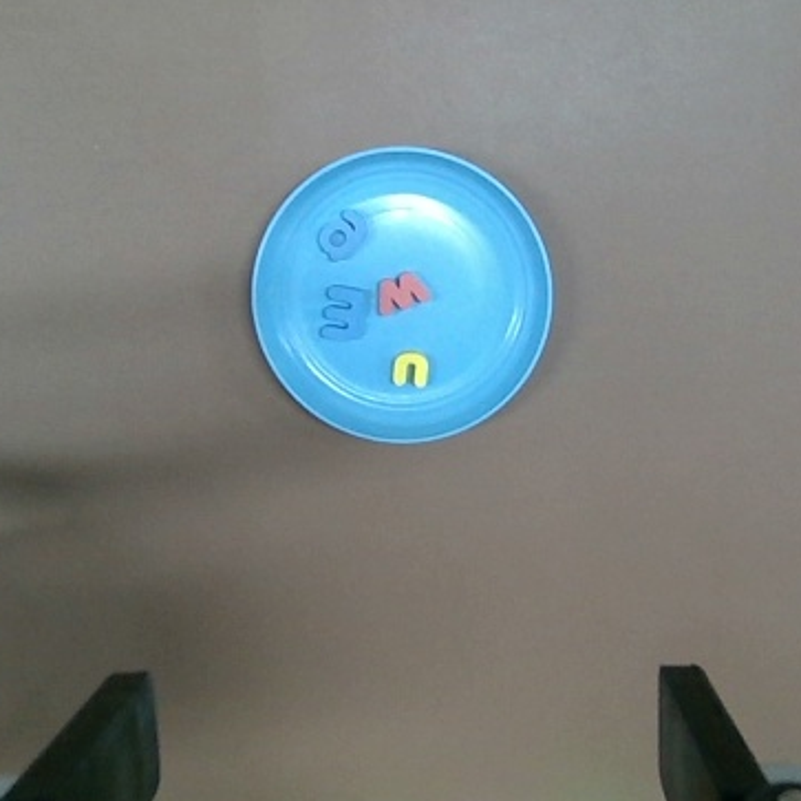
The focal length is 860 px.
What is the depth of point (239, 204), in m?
0.564
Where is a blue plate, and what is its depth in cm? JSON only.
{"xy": [475, 259], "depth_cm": 57.8}
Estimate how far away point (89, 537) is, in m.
0.610
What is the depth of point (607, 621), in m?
0.655
